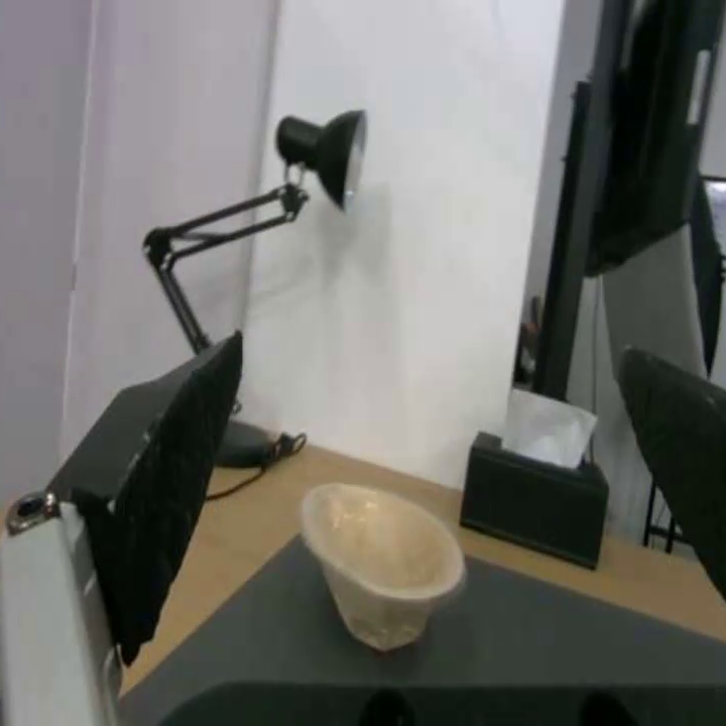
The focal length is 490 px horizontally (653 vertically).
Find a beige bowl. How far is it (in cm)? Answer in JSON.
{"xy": [390, 558], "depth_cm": 54.7}
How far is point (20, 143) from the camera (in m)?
0.894
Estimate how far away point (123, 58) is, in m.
1.005
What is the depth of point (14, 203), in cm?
90.0
